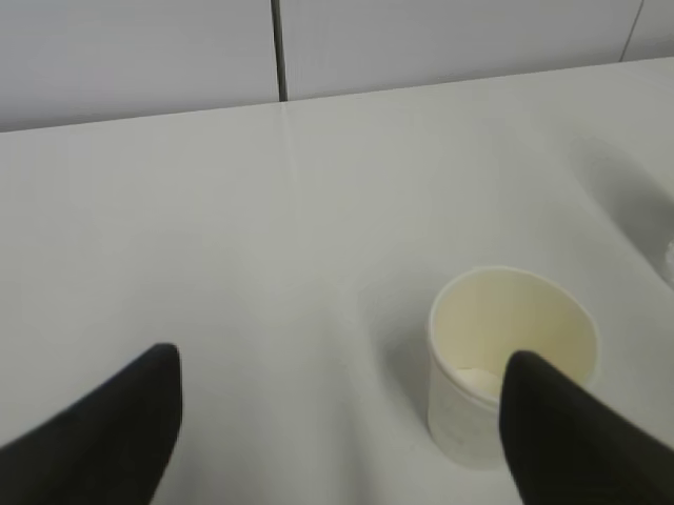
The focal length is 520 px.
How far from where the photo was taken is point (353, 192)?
41.7 cm

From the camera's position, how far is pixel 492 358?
287 millimetres

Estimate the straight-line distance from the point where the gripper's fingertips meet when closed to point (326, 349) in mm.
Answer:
189

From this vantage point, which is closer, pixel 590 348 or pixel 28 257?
pixel 590 348

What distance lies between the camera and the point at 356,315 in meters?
0.325

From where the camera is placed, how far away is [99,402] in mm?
90

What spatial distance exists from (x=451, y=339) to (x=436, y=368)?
0.042 meters

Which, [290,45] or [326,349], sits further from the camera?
[290,45]

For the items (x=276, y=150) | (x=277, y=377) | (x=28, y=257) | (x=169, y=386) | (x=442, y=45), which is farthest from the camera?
(x=442, y=45)

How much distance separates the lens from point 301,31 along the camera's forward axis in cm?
50.1

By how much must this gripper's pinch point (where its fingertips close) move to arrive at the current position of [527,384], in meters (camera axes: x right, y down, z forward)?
(0.036, -0.001, -0.015)

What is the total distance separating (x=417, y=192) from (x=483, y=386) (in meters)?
0.177

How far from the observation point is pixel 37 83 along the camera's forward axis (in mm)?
487

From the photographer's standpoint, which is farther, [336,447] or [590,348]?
[336,447]

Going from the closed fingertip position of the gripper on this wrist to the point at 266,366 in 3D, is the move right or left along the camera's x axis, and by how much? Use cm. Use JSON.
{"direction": "left", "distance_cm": 4.2}

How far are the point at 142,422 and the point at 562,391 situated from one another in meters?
0.079

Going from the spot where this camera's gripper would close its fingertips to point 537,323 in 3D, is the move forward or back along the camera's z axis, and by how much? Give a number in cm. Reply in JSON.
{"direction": "forward", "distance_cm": 12.9}

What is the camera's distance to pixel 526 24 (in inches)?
21.64

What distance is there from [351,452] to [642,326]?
198 millimetres

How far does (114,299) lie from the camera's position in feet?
1.092

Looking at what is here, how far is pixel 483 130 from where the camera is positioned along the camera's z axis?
486 mm

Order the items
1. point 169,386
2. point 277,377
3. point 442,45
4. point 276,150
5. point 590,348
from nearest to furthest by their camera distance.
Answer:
point 169,386, point 590,348, point 277,377, point 276,150, point 442,45

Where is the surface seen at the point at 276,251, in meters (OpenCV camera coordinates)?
(-0.043, 0.012, 0.366)

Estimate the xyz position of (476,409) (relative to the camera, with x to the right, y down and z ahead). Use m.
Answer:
(0.054, 0.068, 0.203)

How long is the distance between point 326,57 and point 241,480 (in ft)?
1.332

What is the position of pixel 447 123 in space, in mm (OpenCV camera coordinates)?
(105, -107, 495)

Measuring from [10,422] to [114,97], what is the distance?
1.104ft
